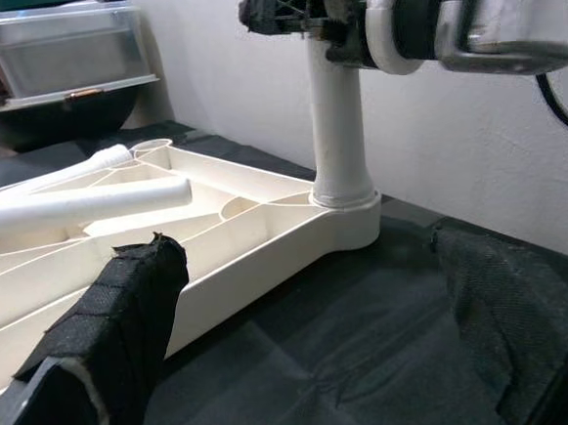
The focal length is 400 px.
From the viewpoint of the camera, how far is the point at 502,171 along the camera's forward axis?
12.73 inches

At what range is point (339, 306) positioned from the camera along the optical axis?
0.269m

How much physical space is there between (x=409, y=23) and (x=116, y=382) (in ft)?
0.642

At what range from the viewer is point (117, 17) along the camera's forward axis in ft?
2.447

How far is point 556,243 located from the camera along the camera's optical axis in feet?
0.997

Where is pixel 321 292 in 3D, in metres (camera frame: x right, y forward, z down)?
(0.026, 0.283, 0.058)

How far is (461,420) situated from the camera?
185mm

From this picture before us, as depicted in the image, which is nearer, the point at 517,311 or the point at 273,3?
the point at 517,311

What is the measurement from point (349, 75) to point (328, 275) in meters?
0.147

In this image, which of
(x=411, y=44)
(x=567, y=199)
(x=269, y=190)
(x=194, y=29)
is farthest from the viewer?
(x=194, y=29)

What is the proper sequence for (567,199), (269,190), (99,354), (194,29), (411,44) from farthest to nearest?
1. (194,29)
2. (269,190)
3. (567,199)
4. (411,44)
5. (99,354)

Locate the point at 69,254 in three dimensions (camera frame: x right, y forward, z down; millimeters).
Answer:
(-158, 290, 31)

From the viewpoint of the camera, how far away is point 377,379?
211mm

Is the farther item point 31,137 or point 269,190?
point 31,137

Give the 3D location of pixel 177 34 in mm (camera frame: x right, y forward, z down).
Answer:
(-197, 726, -327)

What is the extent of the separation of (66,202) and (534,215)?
37.3cm

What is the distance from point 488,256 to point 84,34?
2.776 feet

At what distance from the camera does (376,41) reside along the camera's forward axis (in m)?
0.205

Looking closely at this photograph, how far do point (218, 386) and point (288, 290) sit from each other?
0.294 ft

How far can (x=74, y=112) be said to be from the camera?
0.767 meters

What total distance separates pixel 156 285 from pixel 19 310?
0.811ft

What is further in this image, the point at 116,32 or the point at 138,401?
the point at 116,32

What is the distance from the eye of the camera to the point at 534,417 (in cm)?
6.4
